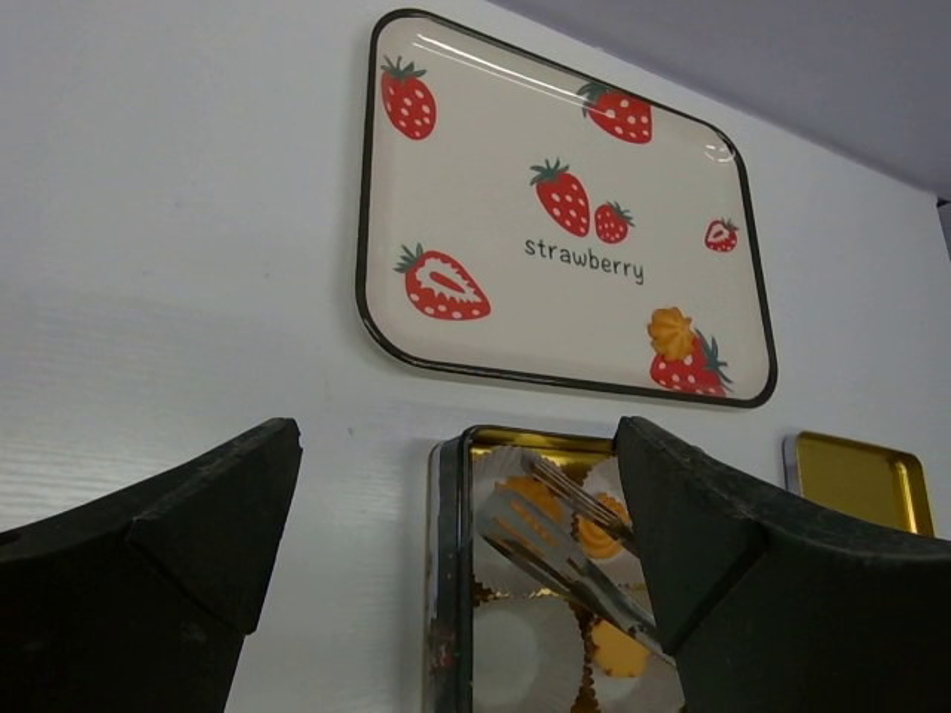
the strawberry tray @ (491, 164) lateral offset from jaws: right by 15 millimeters
approach-axis distance from the jaw tips to the strawberry tray @ (491, 164): 293 millimeters
